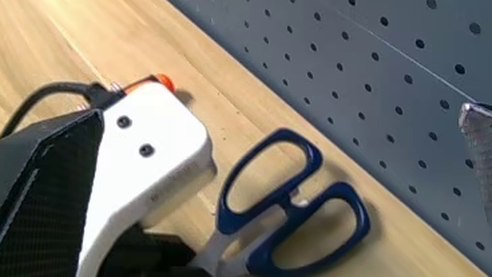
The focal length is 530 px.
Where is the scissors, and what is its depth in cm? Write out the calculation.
Location: (234, 225)
Endpoints: (226, 180), (317, 270)
Apparent size = sqrt((317 - 226)^2 + (270 - 180)^2) = 128 px
Real size: about 8.0 cm
Depth = focal length * real size / apparent size = 530 * 8.0 / 128 = 33.1 cm
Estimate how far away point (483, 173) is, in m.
0.10
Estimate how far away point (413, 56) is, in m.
0.29
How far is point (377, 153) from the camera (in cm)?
34.9
